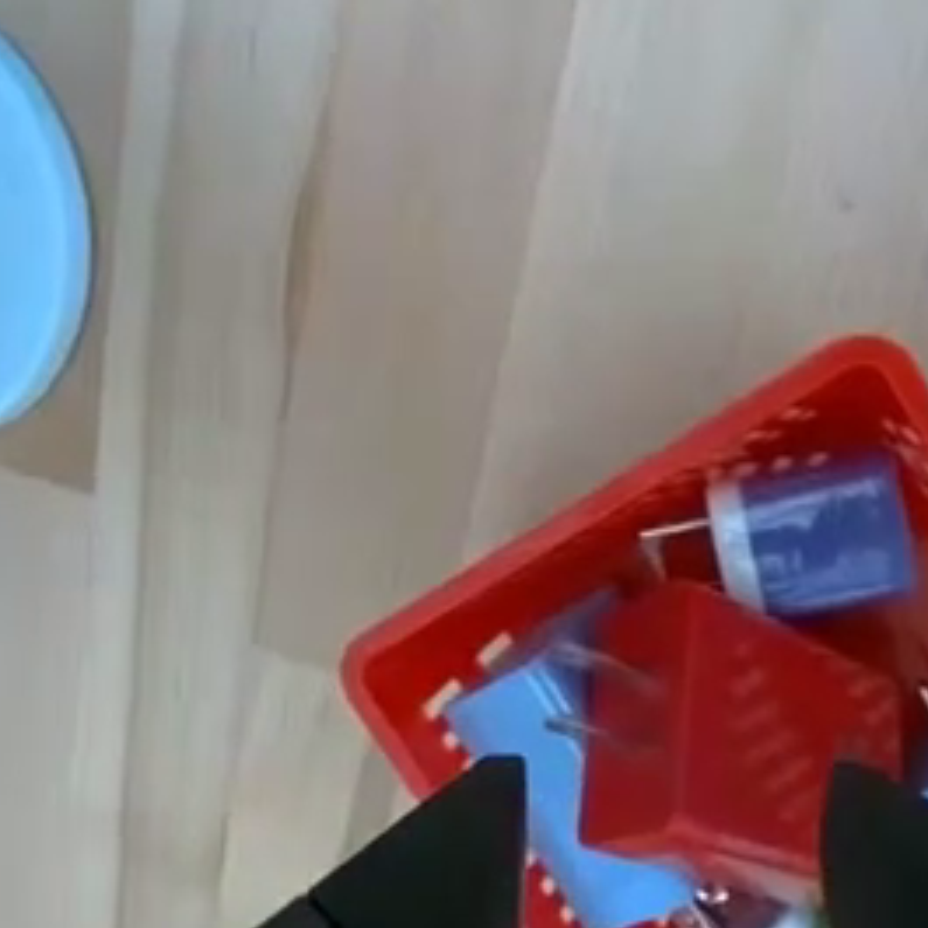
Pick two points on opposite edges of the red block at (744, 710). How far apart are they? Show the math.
True span ≈ 4.7 cm
Opposite edges: (694, 873), (772, 622)
Span in the image = √((772 − 694)² + (873 − 622)²) = 263 px
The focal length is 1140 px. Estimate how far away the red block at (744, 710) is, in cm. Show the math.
Depth = focal length × true span ÷ span in the image = 1140 × 4.7 ÷ 263 = 20.4 cm
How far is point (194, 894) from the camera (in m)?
0.306
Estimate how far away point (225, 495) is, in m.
0.268
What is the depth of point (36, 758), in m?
0.305
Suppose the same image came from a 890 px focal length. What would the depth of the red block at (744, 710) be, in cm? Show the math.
Depth = focal length × true span ÷ span in the image = 890 × 4.7 ÷ 263 = 15.9 cm
